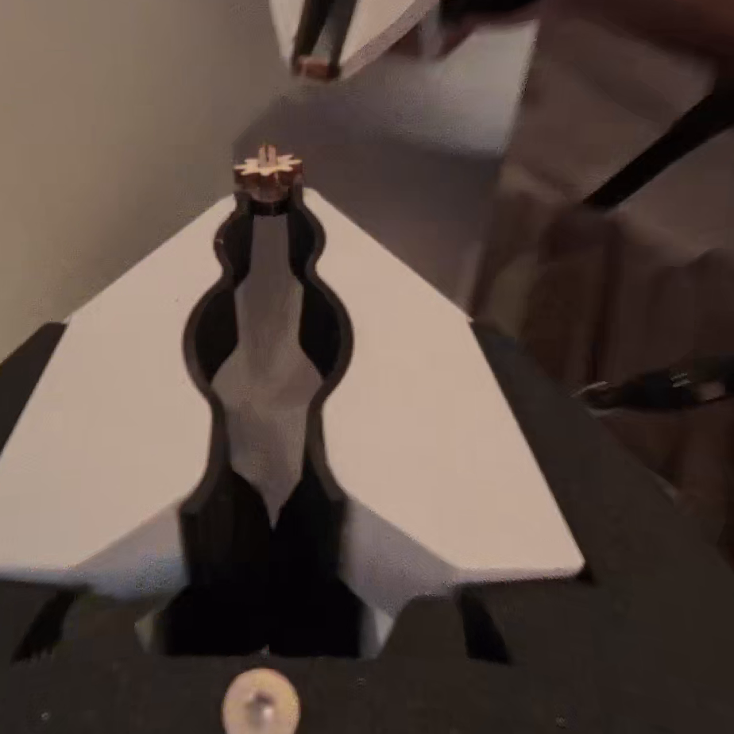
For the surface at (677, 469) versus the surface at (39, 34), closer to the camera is the surface at (39, 34).
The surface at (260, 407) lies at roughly 20.5 cm from the camera.
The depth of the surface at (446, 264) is 27.2 cm.
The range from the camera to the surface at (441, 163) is 29.9 cm.
